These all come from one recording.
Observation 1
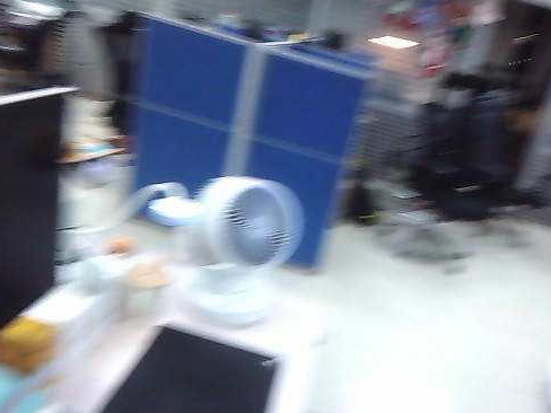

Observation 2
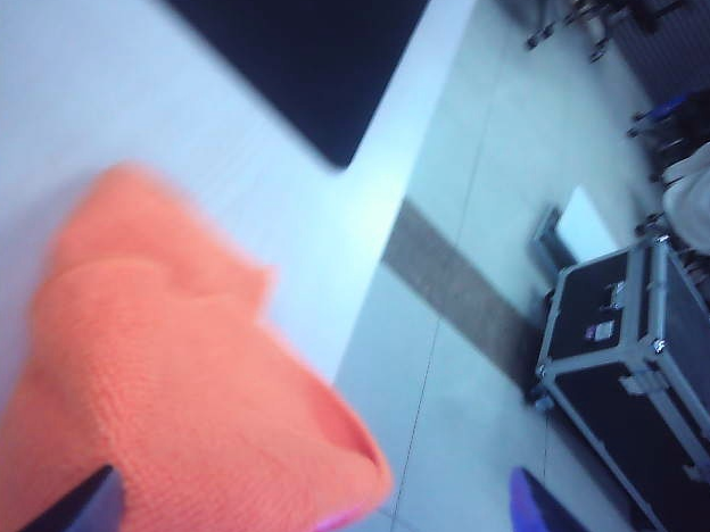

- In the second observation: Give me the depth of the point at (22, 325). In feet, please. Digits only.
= 0.6
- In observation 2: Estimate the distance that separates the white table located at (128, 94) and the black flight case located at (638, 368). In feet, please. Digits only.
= 5.2
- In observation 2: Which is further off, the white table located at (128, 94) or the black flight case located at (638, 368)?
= black flight case
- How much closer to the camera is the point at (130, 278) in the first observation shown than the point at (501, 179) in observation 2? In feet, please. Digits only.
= 3.7
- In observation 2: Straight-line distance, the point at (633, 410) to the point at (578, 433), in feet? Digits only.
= 1.3
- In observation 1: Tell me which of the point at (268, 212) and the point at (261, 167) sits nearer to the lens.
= point at (268, 212)
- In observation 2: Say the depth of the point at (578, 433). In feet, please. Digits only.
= 6.3
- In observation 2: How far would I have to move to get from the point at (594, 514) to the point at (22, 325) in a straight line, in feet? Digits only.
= 6.8
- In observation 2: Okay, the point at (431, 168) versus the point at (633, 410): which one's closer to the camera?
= point at (633, 410)
